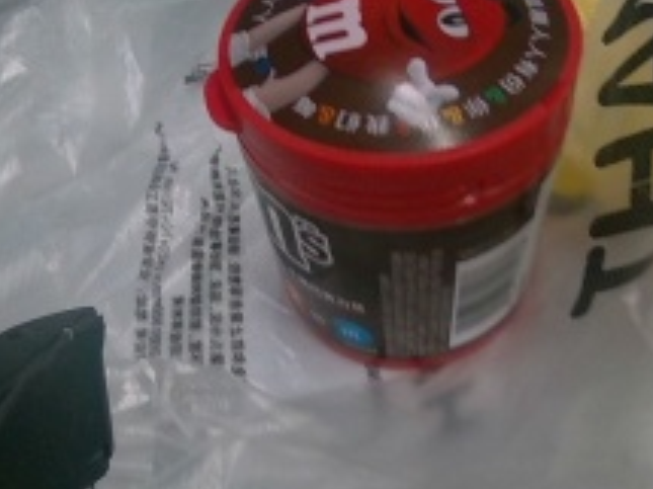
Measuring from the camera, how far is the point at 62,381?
0.07 metres

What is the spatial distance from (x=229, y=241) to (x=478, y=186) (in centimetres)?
9.3

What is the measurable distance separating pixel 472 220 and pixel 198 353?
0.275 ft

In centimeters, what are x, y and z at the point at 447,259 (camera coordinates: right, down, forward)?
(2.2, 0.3, 12.0)

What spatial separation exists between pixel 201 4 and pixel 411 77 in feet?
0.35

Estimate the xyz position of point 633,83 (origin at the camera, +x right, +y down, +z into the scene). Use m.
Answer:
(0.072, -0.038, 0.153)

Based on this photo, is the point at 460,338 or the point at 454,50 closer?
the point at 454,50

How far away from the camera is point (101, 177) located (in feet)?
0.61

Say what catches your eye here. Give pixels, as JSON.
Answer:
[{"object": "clear plastic bag", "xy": [183, 384]}]

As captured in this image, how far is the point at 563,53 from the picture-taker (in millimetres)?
110

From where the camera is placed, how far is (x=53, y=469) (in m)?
0.07

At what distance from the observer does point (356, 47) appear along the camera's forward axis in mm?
113

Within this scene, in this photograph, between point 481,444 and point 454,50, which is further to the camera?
point 481,444

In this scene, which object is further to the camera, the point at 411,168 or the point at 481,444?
the point at 481,444

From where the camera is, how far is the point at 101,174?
18.3 centimetres

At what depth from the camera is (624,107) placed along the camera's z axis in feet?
0.50

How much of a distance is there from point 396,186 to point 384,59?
0.073 feet

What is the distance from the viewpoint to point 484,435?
0.470 ft
